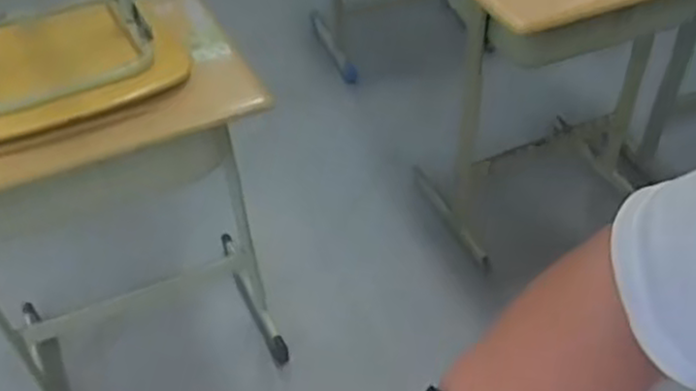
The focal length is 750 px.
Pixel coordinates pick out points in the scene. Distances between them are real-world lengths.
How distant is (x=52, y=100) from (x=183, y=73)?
0.672 ft

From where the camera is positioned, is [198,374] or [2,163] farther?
[198,374]

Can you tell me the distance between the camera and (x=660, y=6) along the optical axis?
160.0cm

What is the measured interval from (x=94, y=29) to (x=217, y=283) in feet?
2.278

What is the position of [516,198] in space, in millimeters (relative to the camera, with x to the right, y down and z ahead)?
(453, 10, 1988)

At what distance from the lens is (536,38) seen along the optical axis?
4.877 feet

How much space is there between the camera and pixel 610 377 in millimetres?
399

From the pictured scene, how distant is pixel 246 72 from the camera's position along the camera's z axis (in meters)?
1.309

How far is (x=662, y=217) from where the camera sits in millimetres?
363

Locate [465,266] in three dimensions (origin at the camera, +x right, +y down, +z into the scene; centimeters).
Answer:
(33.0, 20.0, 207.8)

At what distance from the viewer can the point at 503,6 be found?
4.894 feet

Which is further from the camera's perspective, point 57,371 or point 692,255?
point 57,371

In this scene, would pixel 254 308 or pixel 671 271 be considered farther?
pixel 254 308

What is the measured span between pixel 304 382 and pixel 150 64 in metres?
0.915

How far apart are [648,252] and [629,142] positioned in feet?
6.615

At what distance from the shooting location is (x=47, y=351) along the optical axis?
5.535 feet

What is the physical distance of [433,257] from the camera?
210.4cm

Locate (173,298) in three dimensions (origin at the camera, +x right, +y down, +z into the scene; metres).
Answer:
(-0.409, 0.243, 1.757)

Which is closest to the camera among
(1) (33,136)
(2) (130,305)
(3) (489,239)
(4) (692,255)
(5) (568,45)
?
(4) (692,255)

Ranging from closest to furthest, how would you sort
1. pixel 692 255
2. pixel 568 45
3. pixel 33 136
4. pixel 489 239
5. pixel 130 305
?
pixel 692 255, pixel 33 136, pixel 568 45, pixel 130 305, pixel 489 239

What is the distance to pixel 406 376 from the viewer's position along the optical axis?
1847 millimetres

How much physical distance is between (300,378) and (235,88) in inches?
33.00

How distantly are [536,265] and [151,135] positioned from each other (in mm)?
1255
